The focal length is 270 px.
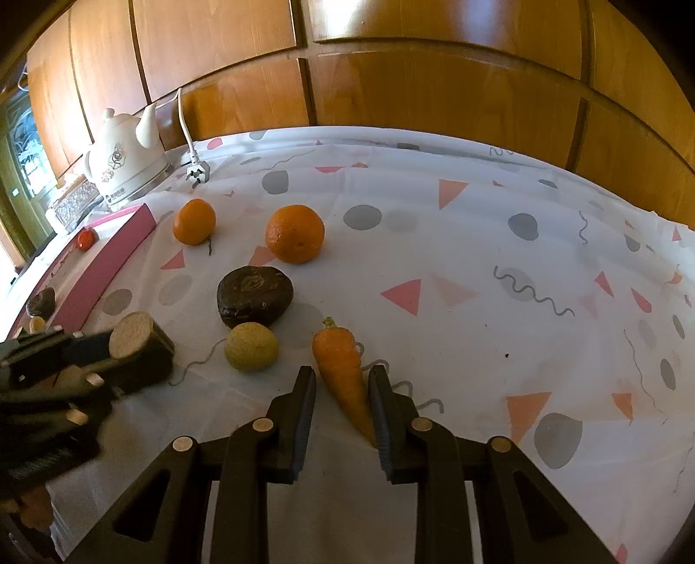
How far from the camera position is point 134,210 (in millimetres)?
224

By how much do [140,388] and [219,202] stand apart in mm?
195

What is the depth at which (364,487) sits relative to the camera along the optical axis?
0.088 meters

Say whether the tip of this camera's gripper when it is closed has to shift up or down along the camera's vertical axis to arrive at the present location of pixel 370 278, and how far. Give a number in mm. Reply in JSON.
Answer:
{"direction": "up", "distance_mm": 51}

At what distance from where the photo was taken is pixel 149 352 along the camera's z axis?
0.367 feet

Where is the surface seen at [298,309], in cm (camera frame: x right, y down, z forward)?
(-2.5, 0.4, 15.2)

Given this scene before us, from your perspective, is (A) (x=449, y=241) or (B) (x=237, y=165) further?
(B) (x=237, y=165)

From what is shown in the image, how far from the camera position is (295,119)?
33.3cm

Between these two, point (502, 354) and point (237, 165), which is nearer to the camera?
point (502, 354)

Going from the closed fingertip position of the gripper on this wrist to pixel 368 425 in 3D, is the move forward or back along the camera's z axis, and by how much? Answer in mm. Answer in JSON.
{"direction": "back", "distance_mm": 25}

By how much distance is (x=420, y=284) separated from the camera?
156 mm

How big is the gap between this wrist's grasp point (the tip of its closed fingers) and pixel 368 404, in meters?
0.024

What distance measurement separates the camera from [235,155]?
0.353m

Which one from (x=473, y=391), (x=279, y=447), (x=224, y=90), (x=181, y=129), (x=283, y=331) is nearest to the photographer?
(x=279, y=447)

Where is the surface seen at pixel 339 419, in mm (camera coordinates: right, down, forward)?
(-1, 51, 109)

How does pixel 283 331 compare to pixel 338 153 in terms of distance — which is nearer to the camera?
pixel 283 331

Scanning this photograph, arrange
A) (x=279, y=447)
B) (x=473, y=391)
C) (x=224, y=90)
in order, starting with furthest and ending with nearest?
(x=224, y=90) → (x=473, y=391) → (x=279, y=447)

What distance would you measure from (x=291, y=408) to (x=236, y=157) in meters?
0.396

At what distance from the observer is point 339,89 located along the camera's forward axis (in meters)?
0.281

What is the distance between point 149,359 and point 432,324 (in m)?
0.153

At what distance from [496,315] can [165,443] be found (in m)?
0.191

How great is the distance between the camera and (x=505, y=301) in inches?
5.60

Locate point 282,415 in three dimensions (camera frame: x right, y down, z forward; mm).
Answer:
(-20, 38, 83)

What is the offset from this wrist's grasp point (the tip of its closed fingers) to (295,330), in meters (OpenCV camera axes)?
(-0.026, -0.021, 0.013)

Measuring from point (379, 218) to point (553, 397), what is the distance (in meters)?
0.171

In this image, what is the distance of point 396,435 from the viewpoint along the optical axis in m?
0.073

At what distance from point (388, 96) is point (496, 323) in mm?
315
